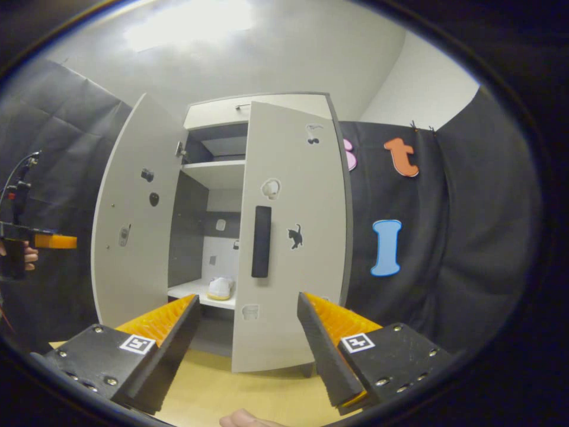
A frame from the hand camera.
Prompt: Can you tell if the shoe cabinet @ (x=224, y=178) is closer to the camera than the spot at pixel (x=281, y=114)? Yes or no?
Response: no

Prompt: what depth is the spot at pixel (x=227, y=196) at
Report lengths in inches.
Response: 30.6 inches

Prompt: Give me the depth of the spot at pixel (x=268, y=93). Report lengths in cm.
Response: 56.9 centimeters

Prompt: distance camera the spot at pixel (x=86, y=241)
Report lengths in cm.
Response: 60.9 centimeters

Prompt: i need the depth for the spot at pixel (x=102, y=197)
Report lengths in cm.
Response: 23.2 centimeters

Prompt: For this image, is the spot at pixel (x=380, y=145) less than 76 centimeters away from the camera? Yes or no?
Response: no

